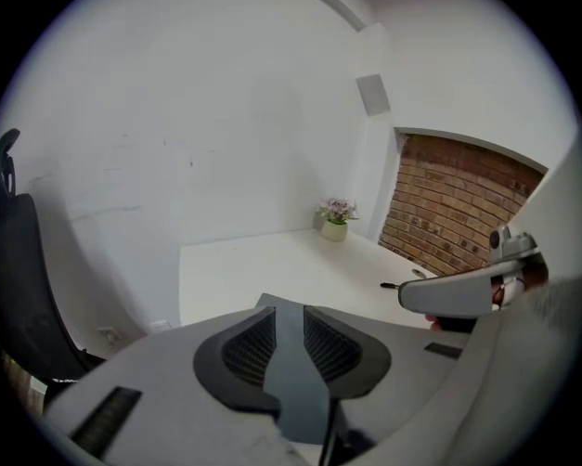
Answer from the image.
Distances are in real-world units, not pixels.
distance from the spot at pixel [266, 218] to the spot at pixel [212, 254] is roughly 0.253 m
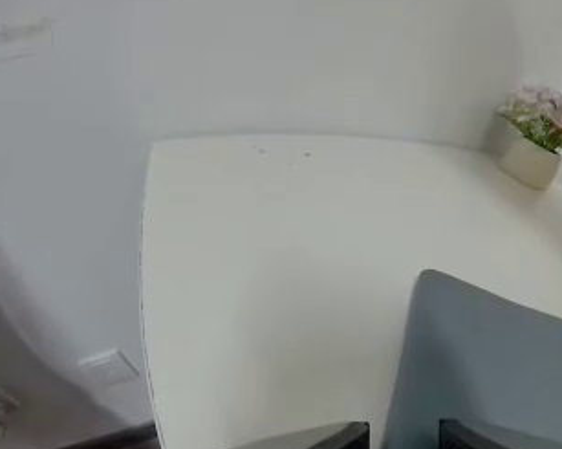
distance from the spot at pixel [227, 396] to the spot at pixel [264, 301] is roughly 0.057 m
